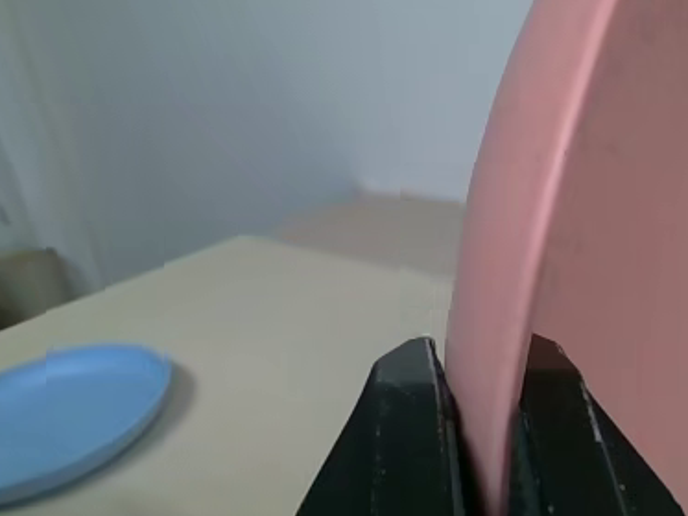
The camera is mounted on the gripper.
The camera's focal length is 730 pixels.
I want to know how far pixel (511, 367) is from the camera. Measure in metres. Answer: 0.066 m
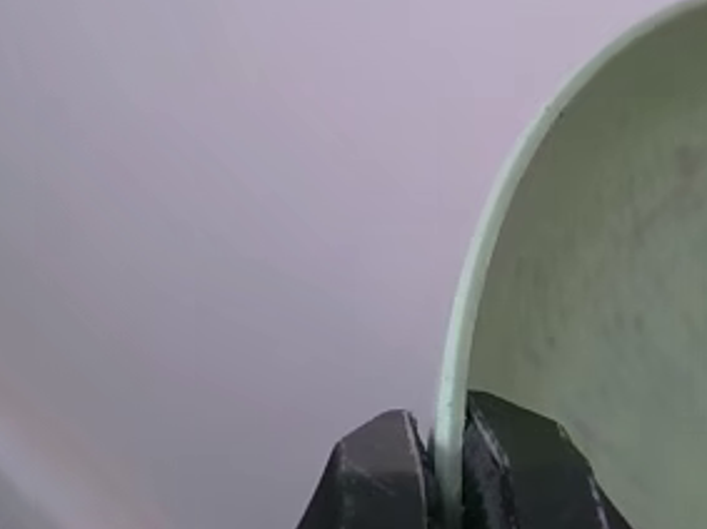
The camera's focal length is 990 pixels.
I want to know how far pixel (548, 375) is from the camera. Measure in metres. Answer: 0.119 m
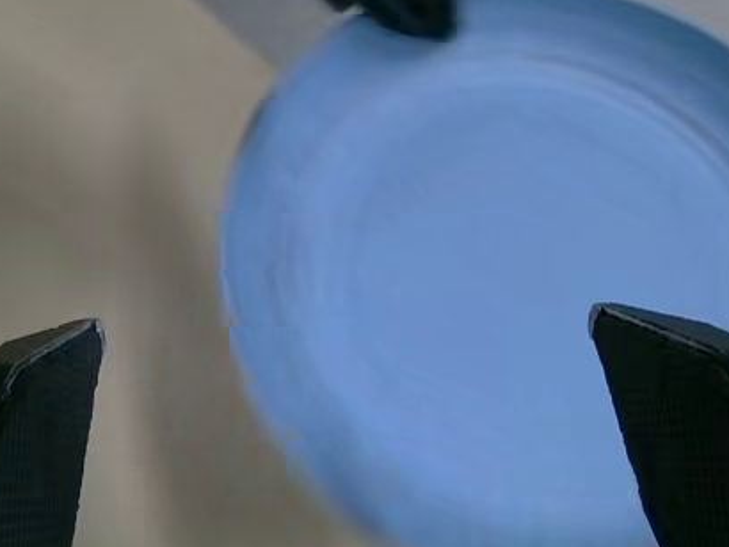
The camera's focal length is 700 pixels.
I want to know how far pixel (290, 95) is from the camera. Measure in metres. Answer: 0.236 m
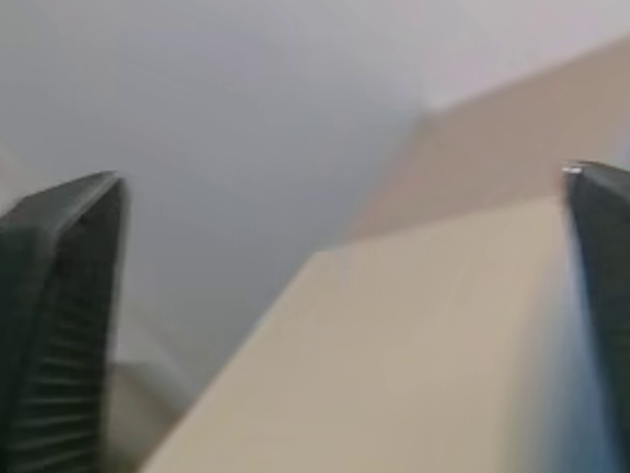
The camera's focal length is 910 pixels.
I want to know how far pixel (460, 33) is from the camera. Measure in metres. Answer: 0.789 m
